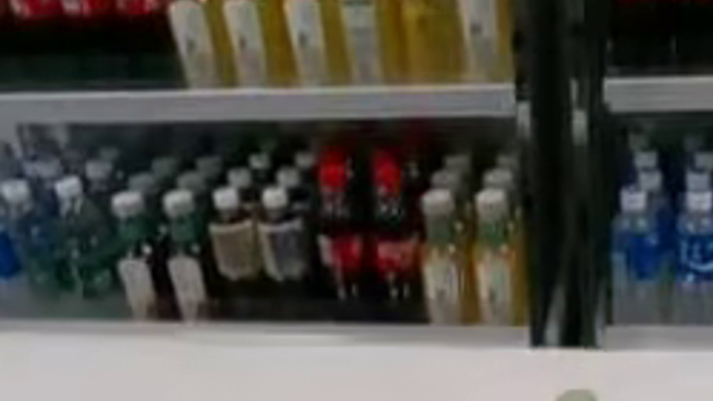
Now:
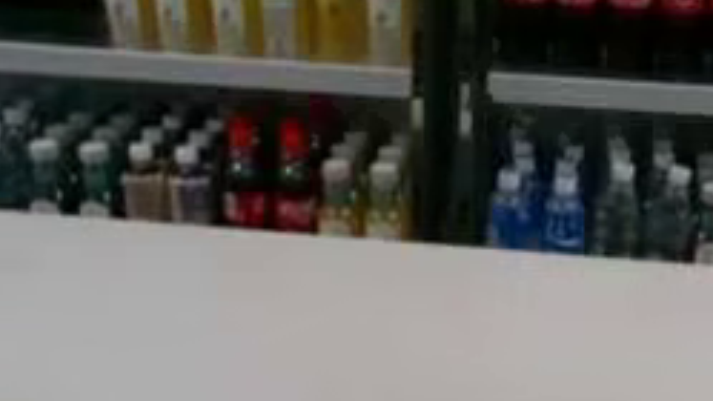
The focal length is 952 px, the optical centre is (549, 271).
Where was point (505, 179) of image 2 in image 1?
[628, 199]
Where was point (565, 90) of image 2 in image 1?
[692, 91]
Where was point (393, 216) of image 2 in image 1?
[505, 249]
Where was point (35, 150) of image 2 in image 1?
[119, 205]
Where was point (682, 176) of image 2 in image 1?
out of view
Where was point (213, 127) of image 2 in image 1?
[303, 163]
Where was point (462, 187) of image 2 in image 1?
[581, 213]
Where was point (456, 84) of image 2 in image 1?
[567, 97]
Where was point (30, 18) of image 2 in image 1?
[101, 64]
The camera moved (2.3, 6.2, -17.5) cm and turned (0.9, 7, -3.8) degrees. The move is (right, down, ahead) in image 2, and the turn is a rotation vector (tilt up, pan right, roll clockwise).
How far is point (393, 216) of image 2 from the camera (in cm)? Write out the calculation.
Same point in image 1: (505, 249)
Lens distortion: small
With the camera's turn undone = (505, 249) rotated by (-0.9, -7, 3.8) degrees = (388, 257)
Shift in y = 257 - 216 = 41 px
Pixels from centre = 257 - 271 = -14 px
Depth = (focal length * move down - pixels from centre * move ahead) / shift = (952 * 6.2 - (-14) * (-17.5)) / 41 = (5902.4 - 245) / 41 = 5657.4 / 41 = 138.0 cm
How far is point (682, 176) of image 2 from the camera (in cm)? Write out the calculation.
Same point in image 1: out of view, so can't triangulate
Depth ≈ 135.3 cm
